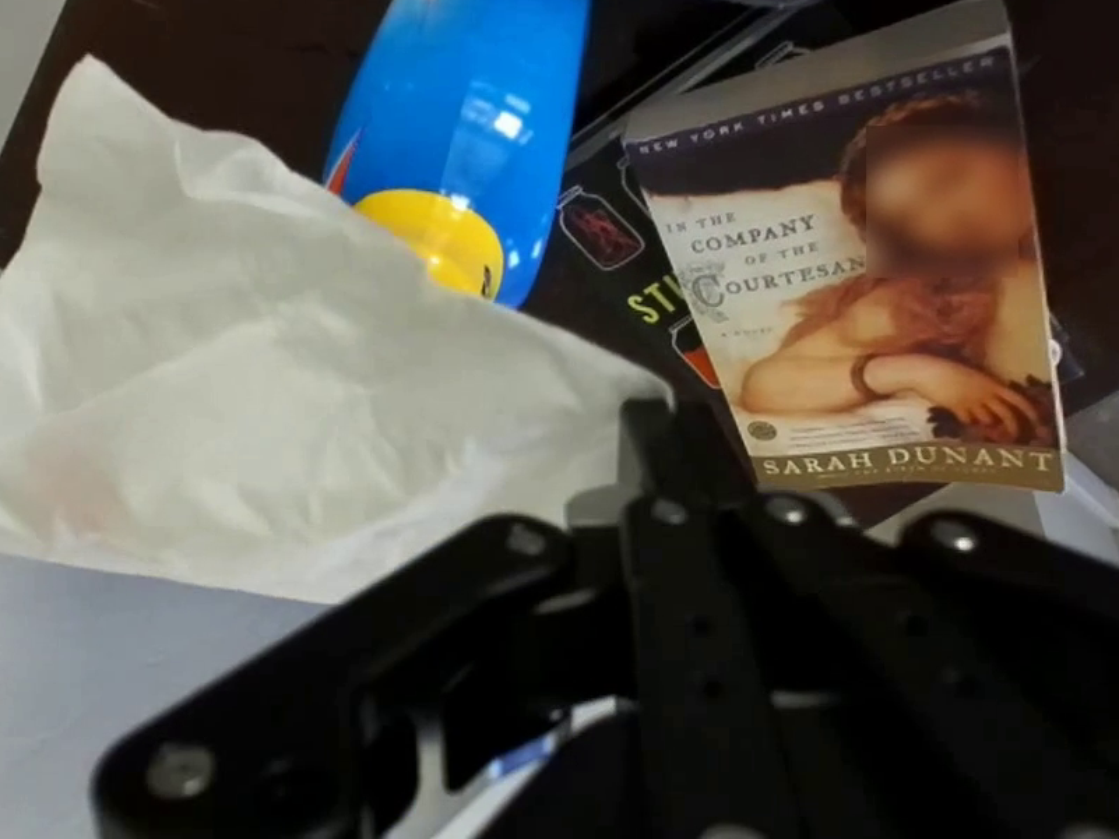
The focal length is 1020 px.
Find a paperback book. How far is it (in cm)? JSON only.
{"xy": [847, 268], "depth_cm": 39.3}
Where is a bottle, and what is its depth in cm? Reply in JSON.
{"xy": [485, 87], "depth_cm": 30.7}
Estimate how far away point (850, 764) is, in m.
0.088
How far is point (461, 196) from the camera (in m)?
0.296
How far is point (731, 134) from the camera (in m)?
0.367
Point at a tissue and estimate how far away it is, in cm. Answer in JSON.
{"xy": [260, 379], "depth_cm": 19.7}
